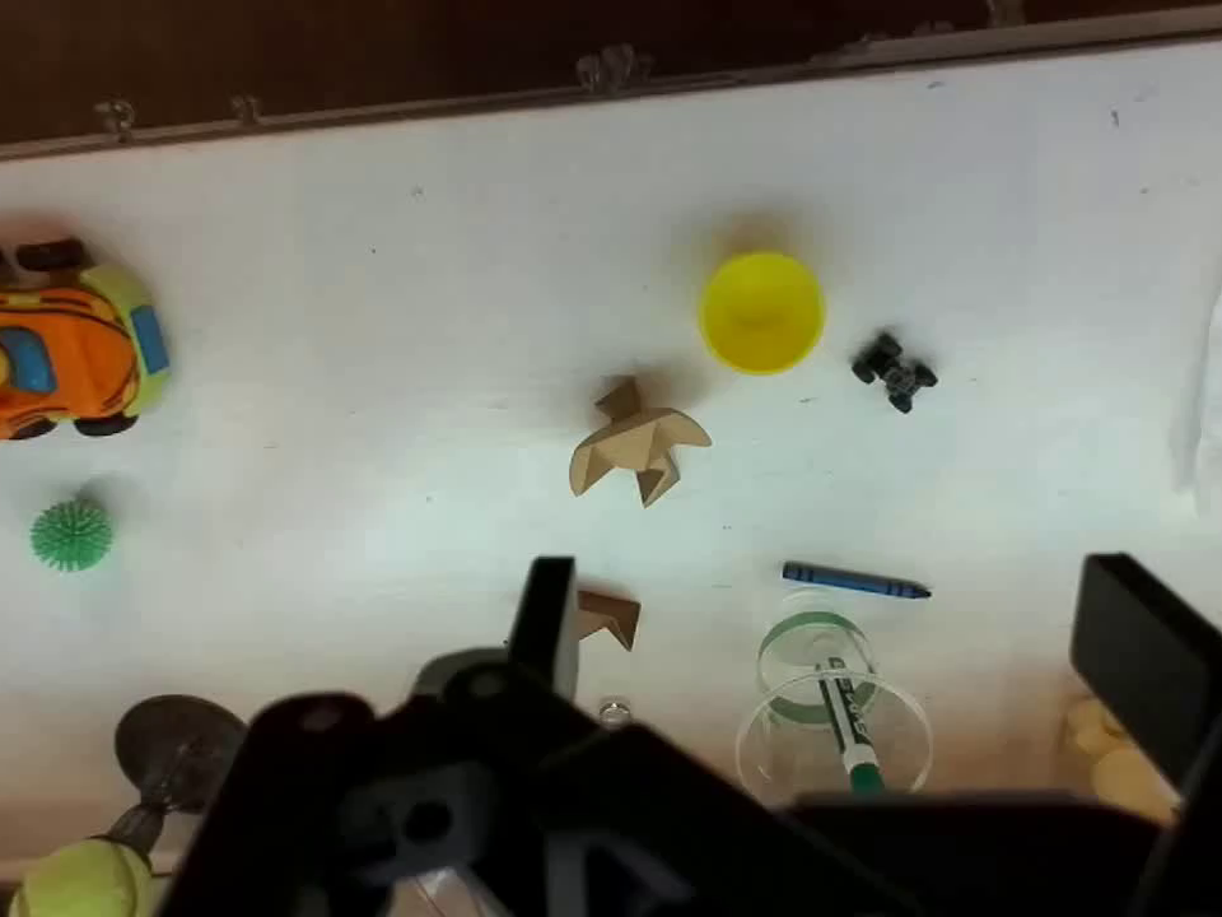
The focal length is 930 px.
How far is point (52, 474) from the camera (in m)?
0.531
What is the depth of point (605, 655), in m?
0.566
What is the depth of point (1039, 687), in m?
0.563
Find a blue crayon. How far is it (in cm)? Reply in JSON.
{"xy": [854, 582], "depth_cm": 53.1}
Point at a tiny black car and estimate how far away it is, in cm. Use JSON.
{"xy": [896, 373], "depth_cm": 47.3}
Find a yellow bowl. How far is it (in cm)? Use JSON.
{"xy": [764, 312], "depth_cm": 45.4}
